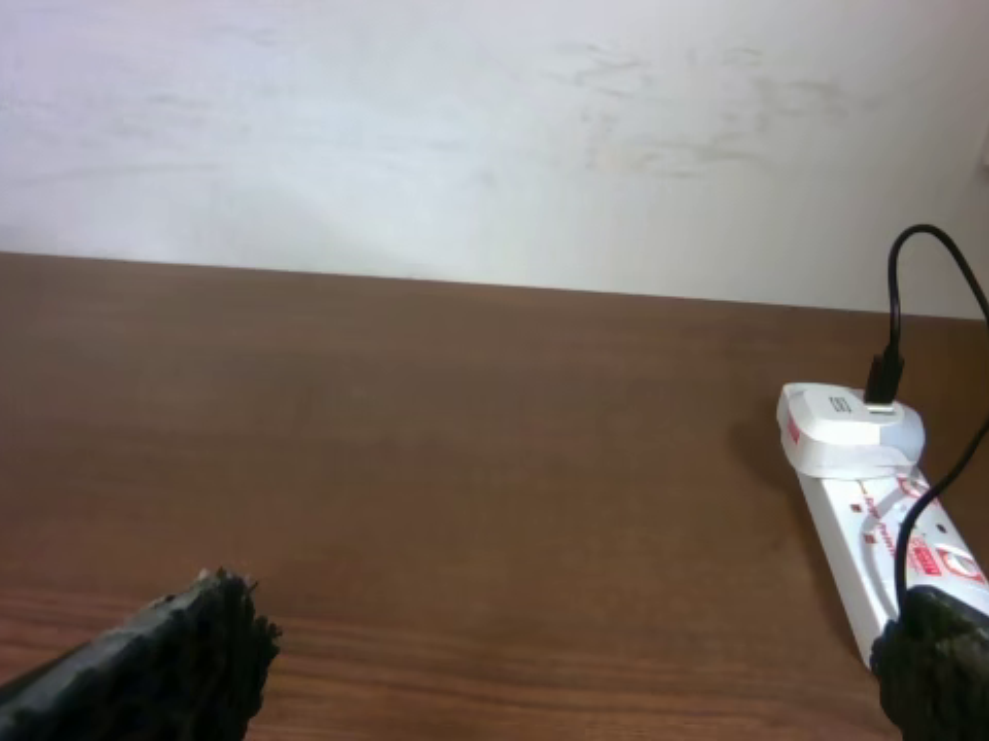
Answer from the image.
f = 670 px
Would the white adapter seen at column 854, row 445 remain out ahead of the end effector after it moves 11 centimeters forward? yes
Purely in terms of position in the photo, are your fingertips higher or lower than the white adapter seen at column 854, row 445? lower
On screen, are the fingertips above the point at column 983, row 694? yes
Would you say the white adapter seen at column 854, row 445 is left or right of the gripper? right
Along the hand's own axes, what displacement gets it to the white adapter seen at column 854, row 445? 14.2 centimeters right, 11.0 centimeters down and 22.9 centimeters forward
